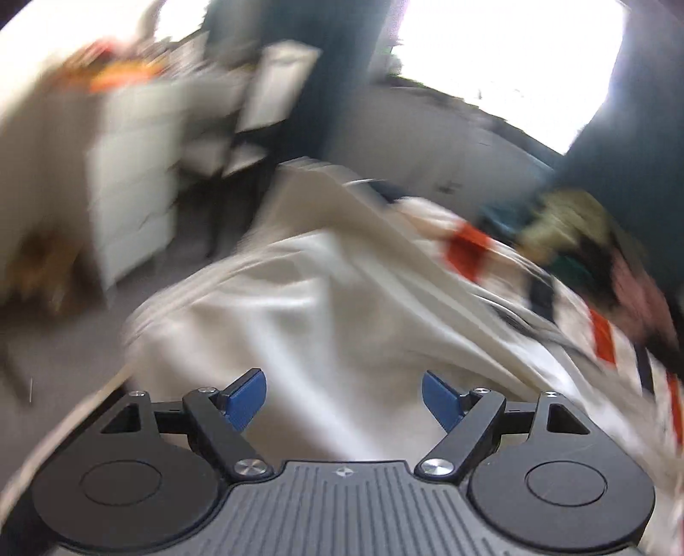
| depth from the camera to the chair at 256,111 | 1.03 metres |
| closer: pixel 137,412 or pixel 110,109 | Pixel 137,412 |
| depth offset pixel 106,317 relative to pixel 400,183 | -0.76 metres |
